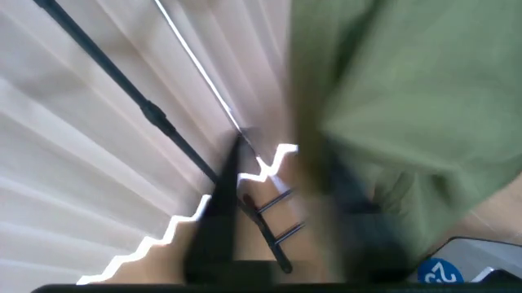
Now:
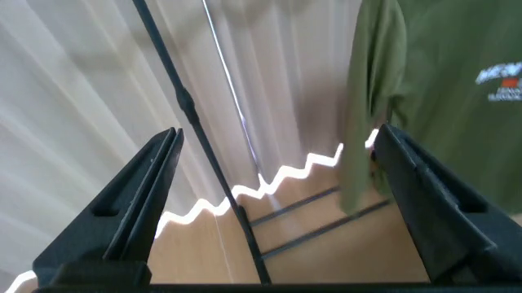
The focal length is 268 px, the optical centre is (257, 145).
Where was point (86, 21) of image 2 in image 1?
[22, 42]
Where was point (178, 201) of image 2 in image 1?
[182, 201]
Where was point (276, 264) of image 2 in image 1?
[292, 245]
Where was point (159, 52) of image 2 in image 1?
[106, 68]
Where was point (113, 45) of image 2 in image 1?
[63, 63]
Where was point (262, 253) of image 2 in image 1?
[276, 238]
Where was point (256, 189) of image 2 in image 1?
[258, 173]
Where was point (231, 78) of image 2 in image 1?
[203, 69]
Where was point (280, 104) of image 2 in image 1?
[264, 84]
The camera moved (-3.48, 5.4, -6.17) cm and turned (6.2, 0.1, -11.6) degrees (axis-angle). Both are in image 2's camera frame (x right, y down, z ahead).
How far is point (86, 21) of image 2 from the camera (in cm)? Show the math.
Match in image 1: (22, 42)
Lens distortion: small
Corrected for the turn = (22, 42) rotated by (-6.2, -0.1, 11.6) degrees = (53, 31)
Parallax in x = 53 - 86 = -33 px
Pixels from centre = 53 - 257 = -204 px
Depth = (focal length * move right - pixels from centre * move ahead) / parallax = (268 * (-3.48) - (-204) * (-6.17)) / (-33) = (-932.64 - 1258.68) / (-33) = -2191.32 / (-33) = 66.4 cm
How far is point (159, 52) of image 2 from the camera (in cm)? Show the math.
Match in image 1: (106, 68)
Lens distortion: small
Corrected for the turn = (106, 68) rotated by (-6.2, -0.1, 11.6) degrees = (125, 71)
Parallax in x = 125 - 159 = -34 px
Pixels from centre = 125 - 257 = -132 px
Depth = (focal length * move right - pixels from centre * move ahead) / parallax = (268 * (-3.48) - (-132) * (-6.17)) / (-34) = (-932.64 - 814.44) / (-34) = -1747.08 / (-34) = 51.4 cm
